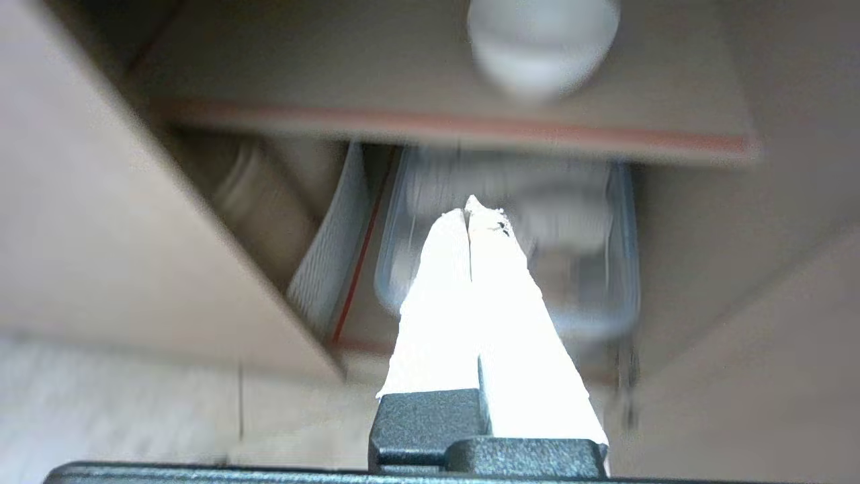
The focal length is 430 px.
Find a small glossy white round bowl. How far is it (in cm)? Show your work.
Location: (527, 64)
Edges: (473, 51), (607, 51)
Span in pixels = 607 - 473 = 134 px
Actual span ≈ 10.4 cm
Distance = focal length × actual span / span in pixels = 430 × 10.4 / 134 = 33.4 cm
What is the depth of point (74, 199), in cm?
31.6
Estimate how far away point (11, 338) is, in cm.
83.8
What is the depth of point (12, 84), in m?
0.23
